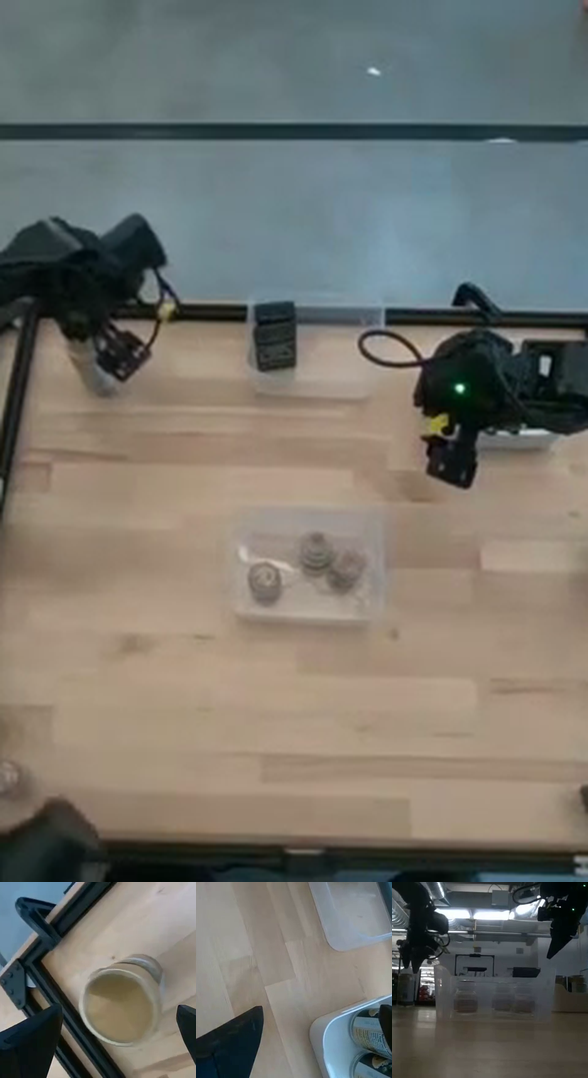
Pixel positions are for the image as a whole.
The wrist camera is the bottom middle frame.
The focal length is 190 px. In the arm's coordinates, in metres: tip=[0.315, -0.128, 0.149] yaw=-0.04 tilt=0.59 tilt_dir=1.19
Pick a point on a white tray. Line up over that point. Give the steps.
White tray: at (334, 1039)
Where the gripper would land: (286, 1018)
Offset right in the picture ≈ 0.068 m
Offset up in the picture ≈ -0.028 m
Picture right, in the arm's axes = (cos(yaw), sin(yaw)) = (cos(-0.04), sin(-0.04)) = (0.999, -0.040)
Picture up, in the arm's axes = (-sin(yaw), cos(yaw)) = (0.040, 0.999)
Move = offset right * picture right + offset up * picture up = 0.068 * (0.999, -0.040) + (-0.028) * (0.040, 0.999) = (0.067, -0.031) m
Goal = tip + move = (0.315, -0.128) + (0.067, -0.031) = (0.382, -0.159) m
Distance to move = sqrt(0.067^2 + (-0.031)^2) = 0.074 m
Lined up before the move (within 0.02 m)? 0.074 >= 0.02, so no
